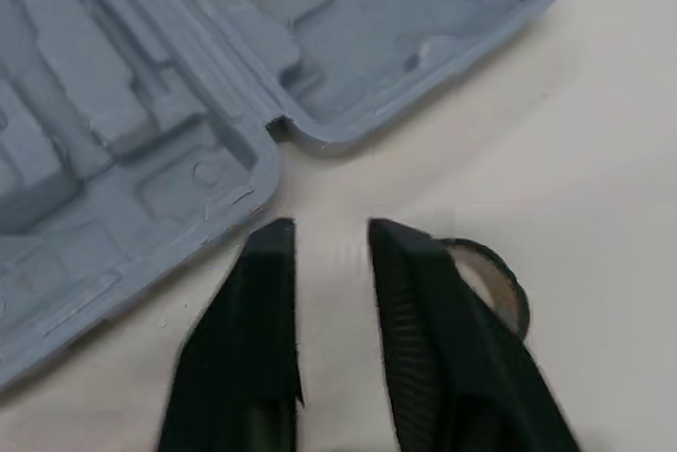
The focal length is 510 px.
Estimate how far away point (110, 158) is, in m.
0.153
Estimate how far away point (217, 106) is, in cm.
15.5
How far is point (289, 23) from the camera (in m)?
0.173
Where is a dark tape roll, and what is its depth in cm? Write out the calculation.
Position in the image: (475, 257)
Endpoints: (454, 239), (530, 319)
Size in the image = sqrt((530 - 454)^2 + (319 - 239)^2) = 110 px
Physical size: about 3.2 cm
Depth = focal length * physical size / size in the image = 510 * 3.2 / 110 = 14.8 cm
